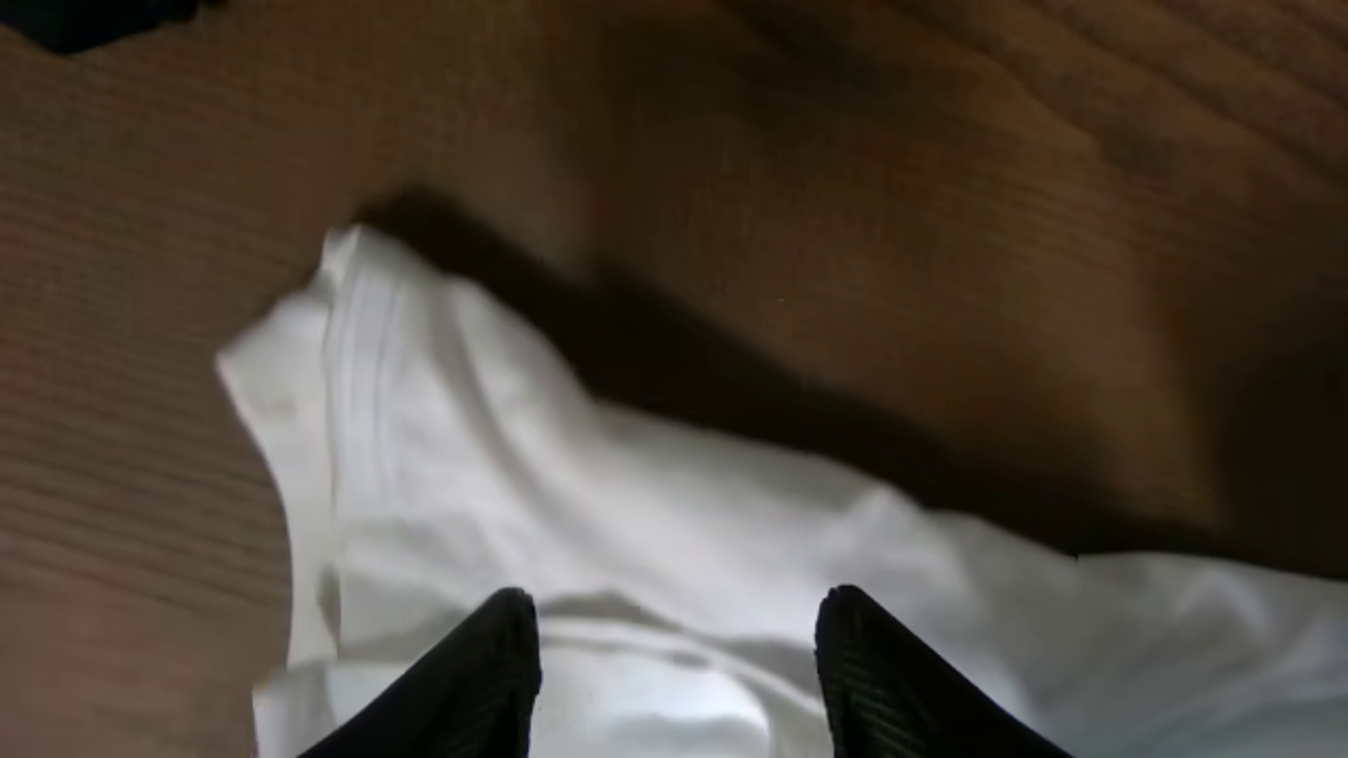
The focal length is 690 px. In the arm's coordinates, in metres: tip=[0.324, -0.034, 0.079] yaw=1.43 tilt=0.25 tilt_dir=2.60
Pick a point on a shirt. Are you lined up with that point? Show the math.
Shirt: pixel (630, 506)
Going straight down, the gripper lands at: (646, 446)
Gap right in the image ≈ -0.004 m
Gap up in the image ≈ -0.016 m
Image right, in the arm's axes = (cos(yaw), sin(yaw)) = (cos(1.43), sin(1.43)) = (0.140, 0.990)
Image up, in the arm's axes = (-sin(yaw), cos(yaw)) = (-0.990, 0.140)
Move = gap right * image right + gap up * image up = -0.004 * (0.140, 0.990) + (-0.016) * (-0.990, 0.140) = (0.015, -0.006) m
New position = tip + move = (0.324, -0.034) + (0.015, -0.006) = (0.339, -0.040) m
Distance to move = sqrt(0.015^2 + (-0.006)^2) = 0.016 m
Lined up (within 0.02 m)? 0.016 < 0.02, so yes
